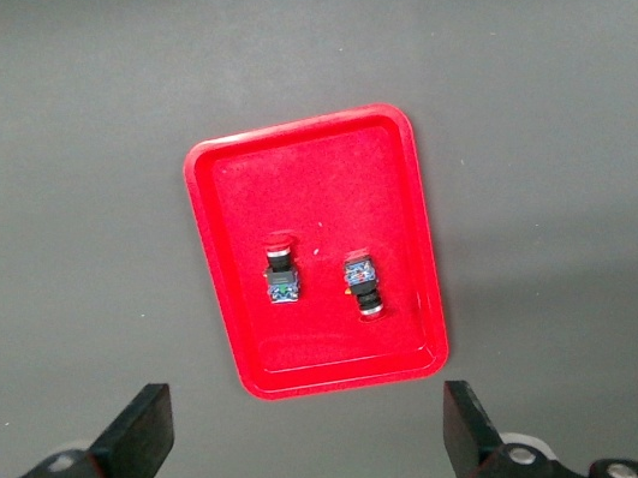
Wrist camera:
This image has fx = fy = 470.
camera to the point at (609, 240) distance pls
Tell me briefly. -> 53.7 centimeters.
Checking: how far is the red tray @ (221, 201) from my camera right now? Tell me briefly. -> Looks like 57.4 centimeters.
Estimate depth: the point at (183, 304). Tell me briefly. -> 61.2 centimeters or so.
